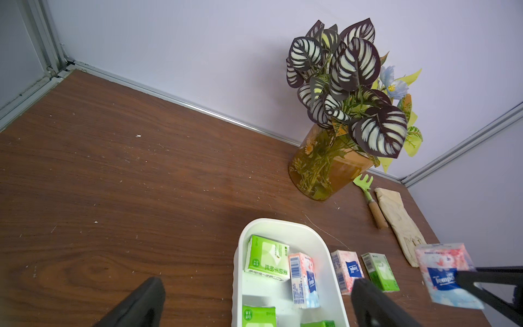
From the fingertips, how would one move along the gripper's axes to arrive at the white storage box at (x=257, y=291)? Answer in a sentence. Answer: The three-part move needed to put the fingertips on the white storage box at (x=257, y=291) is 8 millimetres left, 199 millimetres down and 125 millimetres forward.
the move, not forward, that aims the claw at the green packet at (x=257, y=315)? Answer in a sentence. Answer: Aiming the tool tip at the green packet at (x=257, y=315) without moving forward requires 7 millimetres left and 182 millimetres down.
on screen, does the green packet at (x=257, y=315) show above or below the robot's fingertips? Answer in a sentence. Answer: In the image, the green packet at (x=257, y=315) is below the robot's fingertips.
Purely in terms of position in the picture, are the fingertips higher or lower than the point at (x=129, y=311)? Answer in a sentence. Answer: In the picture, the fingertips appear higher than the point at (x=129, y=311).
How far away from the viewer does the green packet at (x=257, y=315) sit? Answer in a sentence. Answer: The depth at the green packet at (x=257, y=315) is 251 millimetres.
